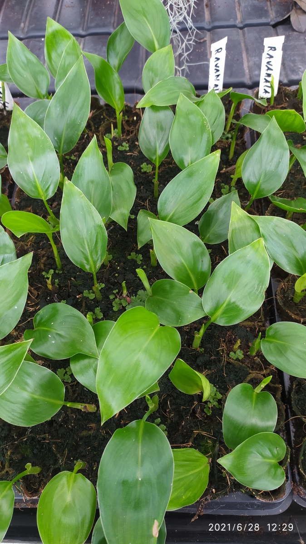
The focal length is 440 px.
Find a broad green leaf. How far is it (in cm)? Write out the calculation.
Location: (134, 359)
Endpoints: (101, 420), (156, 316)
Size in pixels = sqrt((156 - 101)^2 + (420 - 316)^2) = 118 px
Real size ≈ 8.6 cm
Depth = focal length * real size / size in pixels = 440 * 8.6 / 118 = 32.1 cm
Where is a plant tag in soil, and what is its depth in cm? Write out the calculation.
Location: (270, 65)
Endpoints: (265, 98), (275, 36)
Size in pixels = sqrt((275 - 265)^2 + (98 - 36)^2) = 63 px
Real size ≈ 7.7 cm
Depth = focal length * real size / size in pixels = 440 * 7.7 / 63 = 53.8 cm
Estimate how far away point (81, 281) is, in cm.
49.3
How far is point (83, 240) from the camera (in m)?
0.40
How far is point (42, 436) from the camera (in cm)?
41.8
